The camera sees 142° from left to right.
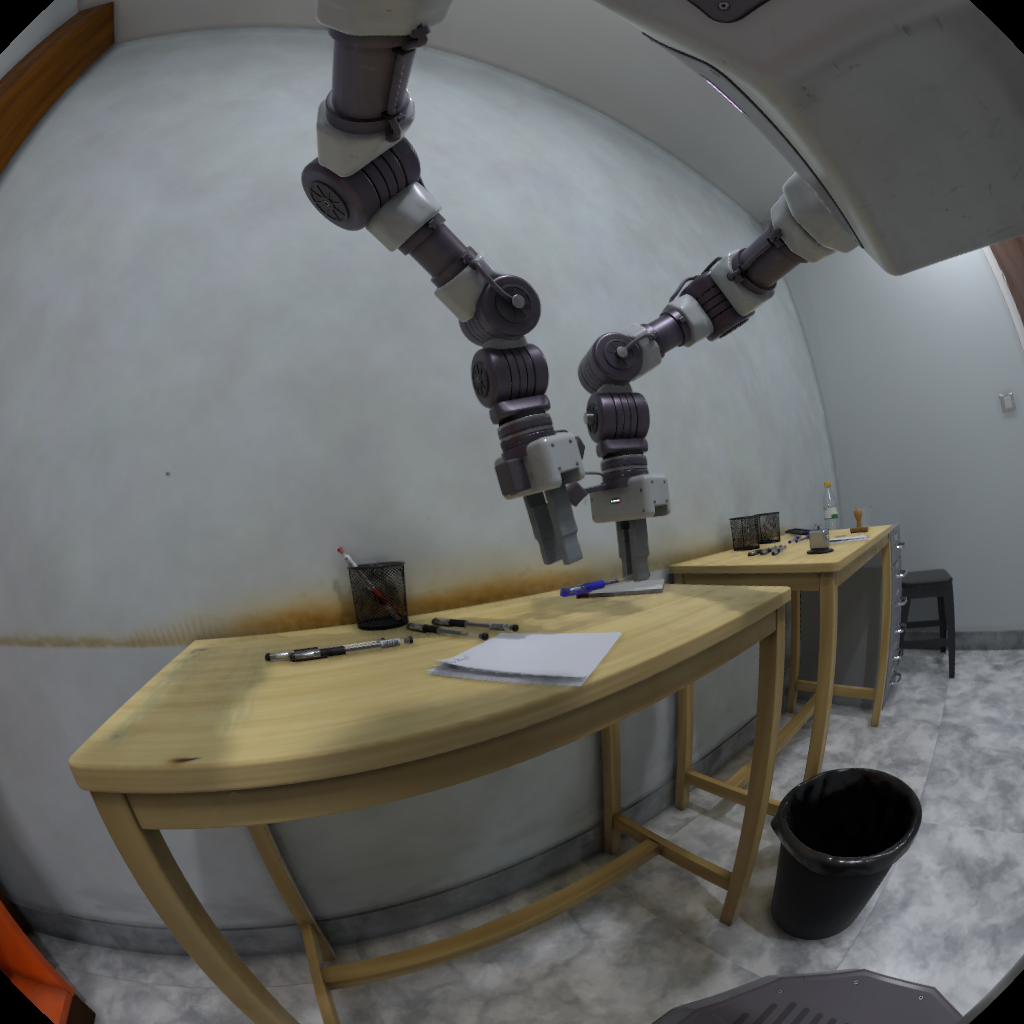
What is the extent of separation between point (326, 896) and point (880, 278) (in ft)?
10.68

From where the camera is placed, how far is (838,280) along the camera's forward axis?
5.214 feet

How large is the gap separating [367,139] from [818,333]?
2.58 metres

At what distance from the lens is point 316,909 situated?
493 millimetres

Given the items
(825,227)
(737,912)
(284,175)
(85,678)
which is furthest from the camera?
(284,175)

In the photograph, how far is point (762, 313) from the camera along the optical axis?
1.57 meters

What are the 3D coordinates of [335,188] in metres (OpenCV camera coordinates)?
(-0.164, -0.301, 0.278)

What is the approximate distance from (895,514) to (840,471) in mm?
414

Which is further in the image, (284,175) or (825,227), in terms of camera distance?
(284,175)

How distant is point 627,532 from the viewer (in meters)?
0.54

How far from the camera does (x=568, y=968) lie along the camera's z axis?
44.4 centimetres

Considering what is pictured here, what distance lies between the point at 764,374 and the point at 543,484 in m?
1.56

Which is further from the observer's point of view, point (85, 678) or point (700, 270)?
point (700, 270)

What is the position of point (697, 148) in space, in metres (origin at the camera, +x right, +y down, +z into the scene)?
(0.951, -1.863, 1.385)

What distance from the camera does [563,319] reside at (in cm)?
92.3

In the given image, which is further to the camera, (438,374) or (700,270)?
(700,270)

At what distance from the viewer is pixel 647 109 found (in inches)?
46.32

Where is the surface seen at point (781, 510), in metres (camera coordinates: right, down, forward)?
(1.058, -0.006, 1.389)

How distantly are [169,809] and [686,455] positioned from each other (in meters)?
1.24

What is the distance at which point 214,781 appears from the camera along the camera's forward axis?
0.17 meters

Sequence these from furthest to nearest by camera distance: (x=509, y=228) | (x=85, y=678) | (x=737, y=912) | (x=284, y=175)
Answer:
(x=509, y=228)
(x=284, y=175)
(x=737, y=912)
(x=85, y=678)

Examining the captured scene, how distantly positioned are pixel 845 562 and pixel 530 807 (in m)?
0.84

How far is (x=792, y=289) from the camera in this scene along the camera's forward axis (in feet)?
6.14
